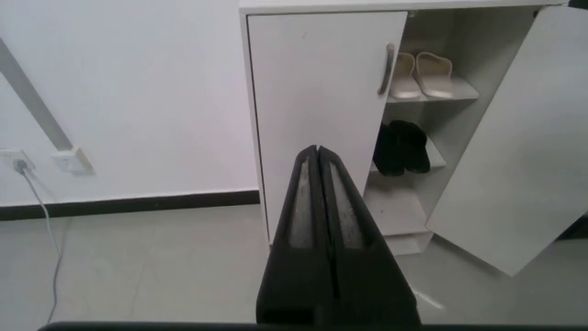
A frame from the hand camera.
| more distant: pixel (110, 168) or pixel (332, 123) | pixel (110, 168) |
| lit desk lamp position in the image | not in view |
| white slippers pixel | (423, 75) |
